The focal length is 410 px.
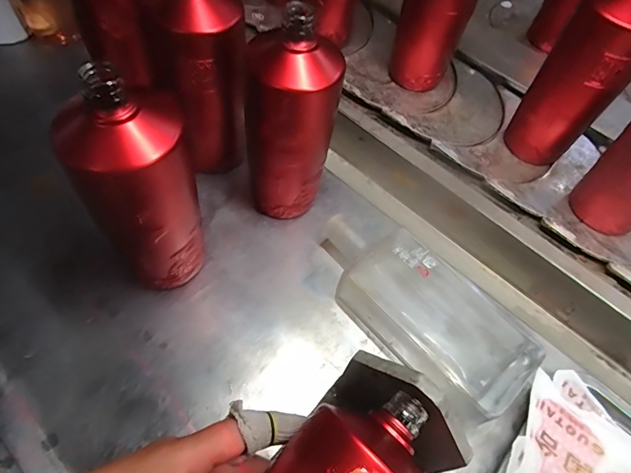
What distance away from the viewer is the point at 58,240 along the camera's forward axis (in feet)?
1.320

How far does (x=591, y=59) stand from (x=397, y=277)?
0.289m

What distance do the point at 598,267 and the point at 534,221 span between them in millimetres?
79

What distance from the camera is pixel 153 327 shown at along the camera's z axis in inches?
14.91

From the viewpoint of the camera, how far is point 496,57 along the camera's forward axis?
0.619 meters

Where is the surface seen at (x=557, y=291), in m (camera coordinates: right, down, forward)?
(0.257, 0.059, 0.440)

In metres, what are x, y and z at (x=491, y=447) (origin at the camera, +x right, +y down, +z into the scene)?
(0.152, 0.182, 0.356)

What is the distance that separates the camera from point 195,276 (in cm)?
41.1

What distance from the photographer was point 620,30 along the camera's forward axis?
1.246ft

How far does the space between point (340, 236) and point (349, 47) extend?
0.330 m

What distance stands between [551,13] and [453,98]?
0.220 meters

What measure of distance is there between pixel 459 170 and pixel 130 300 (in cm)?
39.2

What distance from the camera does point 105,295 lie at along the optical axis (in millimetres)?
384

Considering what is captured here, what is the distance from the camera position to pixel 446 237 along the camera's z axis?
522mm

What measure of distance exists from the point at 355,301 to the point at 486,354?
121mm

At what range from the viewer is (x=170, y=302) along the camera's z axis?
15.48 inches

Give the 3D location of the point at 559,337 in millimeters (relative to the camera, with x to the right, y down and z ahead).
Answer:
(270, 112, 457)

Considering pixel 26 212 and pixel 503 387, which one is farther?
pixel 26 212

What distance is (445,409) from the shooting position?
0.809 ft

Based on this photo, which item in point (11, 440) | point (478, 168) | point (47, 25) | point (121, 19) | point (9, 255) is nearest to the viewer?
point (11, 440)

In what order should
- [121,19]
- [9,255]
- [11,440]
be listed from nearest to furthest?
[11,440], [121,19], [9,255]

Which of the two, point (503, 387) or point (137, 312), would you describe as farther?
point (137, 312)
